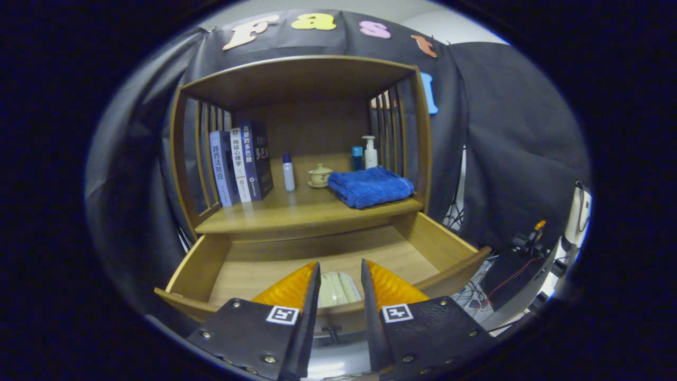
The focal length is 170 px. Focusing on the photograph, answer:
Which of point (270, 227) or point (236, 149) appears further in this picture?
point (236, 149)

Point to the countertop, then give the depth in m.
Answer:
(296, 214), 0.361 m

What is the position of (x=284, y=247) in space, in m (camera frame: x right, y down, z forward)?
(-0.156, 0.153, 0.423)

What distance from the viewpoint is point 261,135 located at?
0.494 meters

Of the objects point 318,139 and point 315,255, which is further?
point 318,139

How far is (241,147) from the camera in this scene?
16.37 inches

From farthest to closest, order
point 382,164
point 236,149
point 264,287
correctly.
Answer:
point 382,164 → point 236,149 → point 264,287

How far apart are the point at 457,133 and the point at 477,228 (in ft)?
2.478

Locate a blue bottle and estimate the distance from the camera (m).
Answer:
[357,158], 0.576 m

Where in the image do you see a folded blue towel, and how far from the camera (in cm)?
(370,186), 36.9 cm

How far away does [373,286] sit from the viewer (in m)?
0.098

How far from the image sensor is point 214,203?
1.286 ft

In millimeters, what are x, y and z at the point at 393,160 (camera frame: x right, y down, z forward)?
(151, -128, 503)

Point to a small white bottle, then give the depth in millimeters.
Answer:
[288, 172], 525 millimeters

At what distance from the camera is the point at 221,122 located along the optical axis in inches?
16.31

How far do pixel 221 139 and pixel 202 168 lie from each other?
114 millimetres

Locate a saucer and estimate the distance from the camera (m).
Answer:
(318, 187), 0.544 m

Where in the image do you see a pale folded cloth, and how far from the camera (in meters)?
[337, 289], 0.274 meters

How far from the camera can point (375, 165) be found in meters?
0.582

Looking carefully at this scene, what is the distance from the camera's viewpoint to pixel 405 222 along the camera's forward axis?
1.389 ft

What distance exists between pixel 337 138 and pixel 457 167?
0.771 meters

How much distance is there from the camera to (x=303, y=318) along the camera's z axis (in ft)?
0.209

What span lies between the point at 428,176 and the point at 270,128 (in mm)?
555
